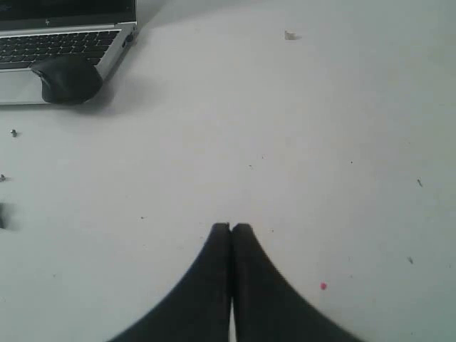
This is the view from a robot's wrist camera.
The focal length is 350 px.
The axial distance from the jaws to the black mouse at (72, 81) is 290 millimetres.
Centering the tool tip on the black mouse at (72, 81) calls for a sideways translation of 171 millimetres left.
Per the wrist feed, pointing the jaws at the black mouse at (72, 81) needs a move up.
